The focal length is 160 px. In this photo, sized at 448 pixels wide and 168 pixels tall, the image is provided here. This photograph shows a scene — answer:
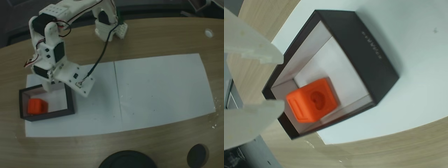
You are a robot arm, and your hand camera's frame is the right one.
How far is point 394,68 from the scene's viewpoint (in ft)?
0.67
